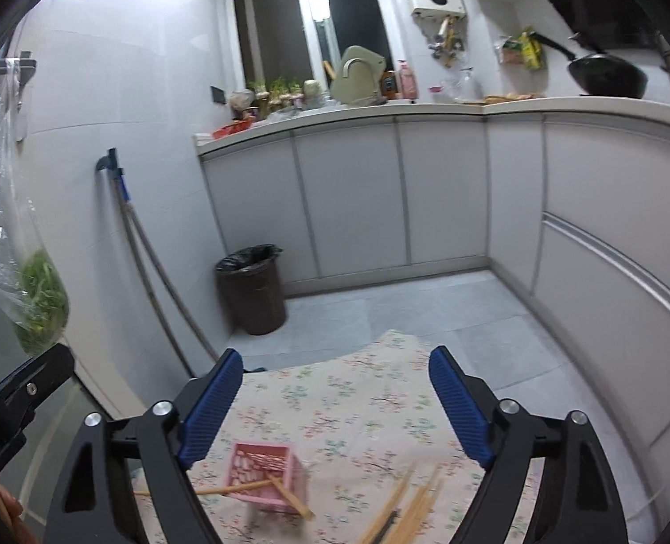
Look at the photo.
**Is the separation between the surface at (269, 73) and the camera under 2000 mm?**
yes

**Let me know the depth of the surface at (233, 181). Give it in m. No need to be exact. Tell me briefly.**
The camera is separated from the surface at (233, 181) by 1.03 m.

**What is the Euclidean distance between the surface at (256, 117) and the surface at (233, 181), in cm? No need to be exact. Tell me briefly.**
From the surface at (256, 117) to the surface at (233, 181) it is 66 cm.

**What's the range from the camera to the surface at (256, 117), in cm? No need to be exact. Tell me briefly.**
Seen from the camera, the surface at (256, 117) lies at a depth of 139 cm.

